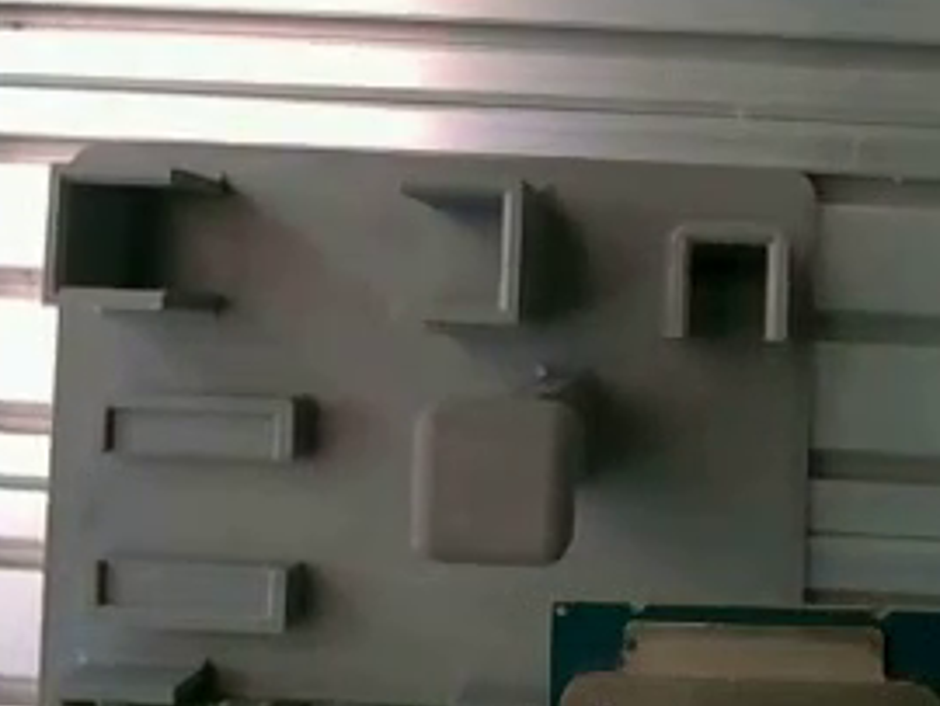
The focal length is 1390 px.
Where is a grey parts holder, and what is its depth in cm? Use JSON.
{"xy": [429, 540], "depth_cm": 25.5}
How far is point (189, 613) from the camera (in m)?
0.385
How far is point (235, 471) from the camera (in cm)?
39.5
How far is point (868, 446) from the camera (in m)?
0.399
